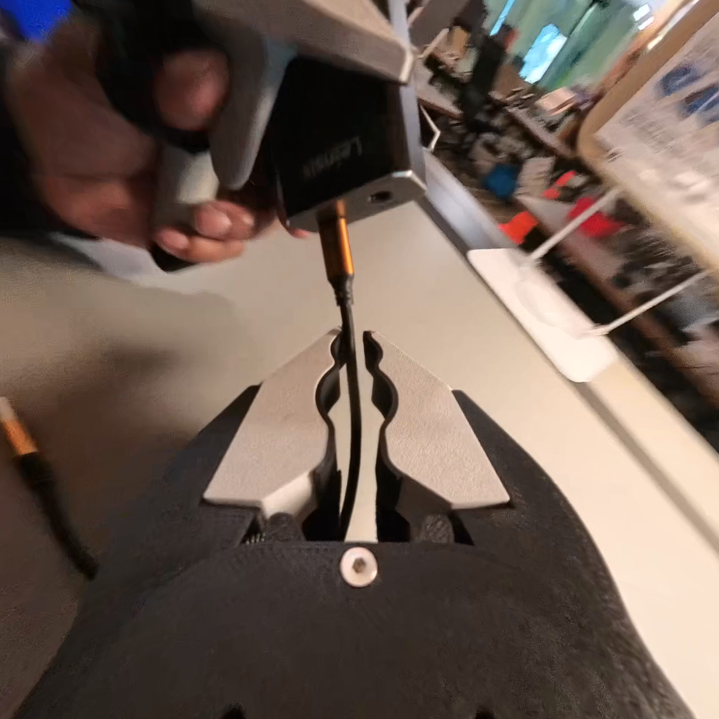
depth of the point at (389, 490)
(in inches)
2.9 in.
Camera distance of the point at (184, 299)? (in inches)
7.9 in.
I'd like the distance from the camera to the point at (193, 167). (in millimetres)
141 mm.
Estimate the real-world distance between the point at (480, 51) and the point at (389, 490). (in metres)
4.515 m.
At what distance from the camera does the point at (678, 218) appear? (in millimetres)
338 mm.
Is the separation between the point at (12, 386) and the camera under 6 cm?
No.
